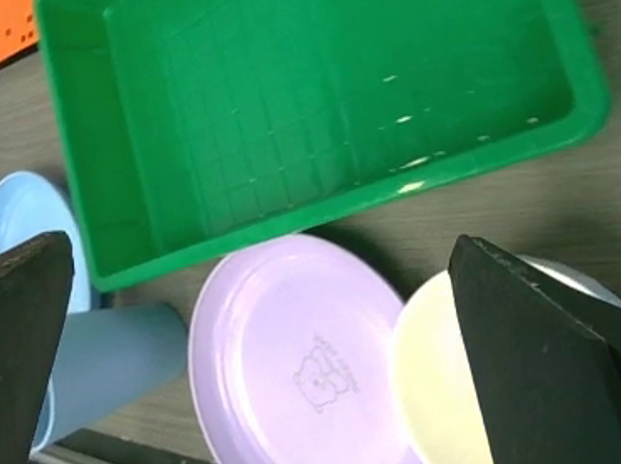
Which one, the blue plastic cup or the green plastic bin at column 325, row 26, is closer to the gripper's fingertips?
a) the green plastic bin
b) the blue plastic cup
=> a) the green plastic bin
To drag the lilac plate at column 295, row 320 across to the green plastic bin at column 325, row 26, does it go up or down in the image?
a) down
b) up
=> b) up
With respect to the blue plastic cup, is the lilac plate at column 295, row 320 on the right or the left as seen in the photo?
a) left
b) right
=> b) right
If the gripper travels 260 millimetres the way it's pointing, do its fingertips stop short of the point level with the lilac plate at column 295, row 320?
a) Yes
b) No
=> b) No
